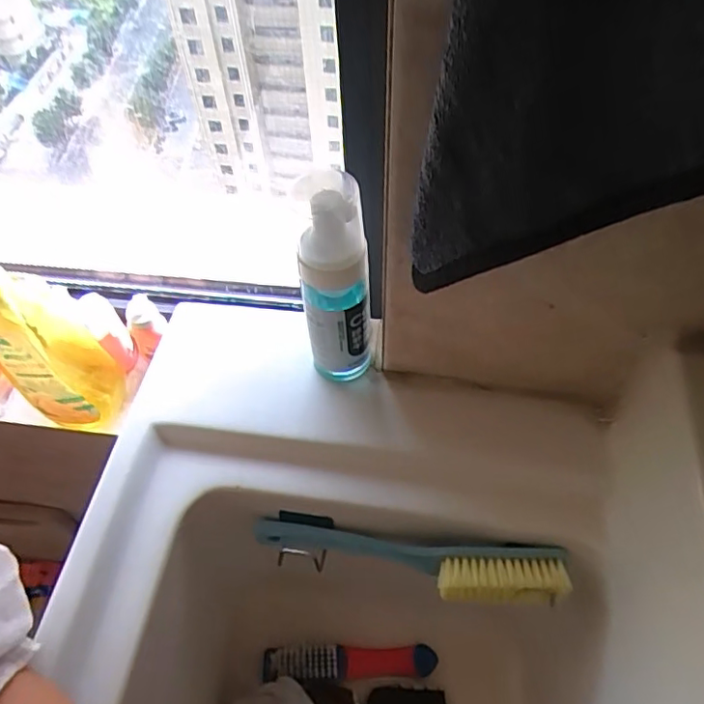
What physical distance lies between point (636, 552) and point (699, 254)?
7.98 inches

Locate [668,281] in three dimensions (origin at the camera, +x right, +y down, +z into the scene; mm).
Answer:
(183, -41, 334)

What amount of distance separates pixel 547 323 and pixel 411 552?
0.192m

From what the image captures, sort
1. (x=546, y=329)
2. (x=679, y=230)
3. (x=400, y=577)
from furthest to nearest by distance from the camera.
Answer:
(x=400, y=577) > (x=546, y=329) > (x=679, y=230)

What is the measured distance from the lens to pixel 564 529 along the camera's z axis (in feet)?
1.338

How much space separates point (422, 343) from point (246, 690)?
33.0 cm

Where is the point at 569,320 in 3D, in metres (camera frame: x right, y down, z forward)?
(0.143, -0.021, 0.381)

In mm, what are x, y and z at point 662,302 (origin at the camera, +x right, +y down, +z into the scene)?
(189, -30, 351)

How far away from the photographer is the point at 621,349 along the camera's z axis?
39.6 centimetres

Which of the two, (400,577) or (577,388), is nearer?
(577,388)

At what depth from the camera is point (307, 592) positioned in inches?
20.95

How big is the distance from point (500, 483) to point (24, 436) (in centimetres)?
55.7

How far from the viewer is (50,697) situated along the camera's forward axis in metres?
0.307

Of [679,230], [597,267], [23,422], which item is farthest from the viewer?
[23,422]

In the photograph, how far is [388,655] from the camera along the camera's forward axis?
534 mm

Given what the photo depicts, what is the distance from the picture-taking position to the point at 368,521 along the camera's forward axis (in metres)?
0.433

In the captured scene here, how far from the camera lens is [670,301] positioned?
1.145ft

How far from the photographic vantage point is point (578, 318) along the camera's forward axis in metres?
0.377

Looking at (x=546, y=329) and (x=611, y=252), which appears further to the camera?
(x=546, y=329)

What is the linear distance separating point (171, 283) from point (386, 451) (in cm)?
39.3

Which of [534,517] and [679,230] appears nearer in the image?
[679,230]

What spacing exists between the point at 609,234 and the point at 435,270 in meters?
0.095

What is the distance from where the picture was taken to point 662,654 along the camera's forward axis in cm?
35.9
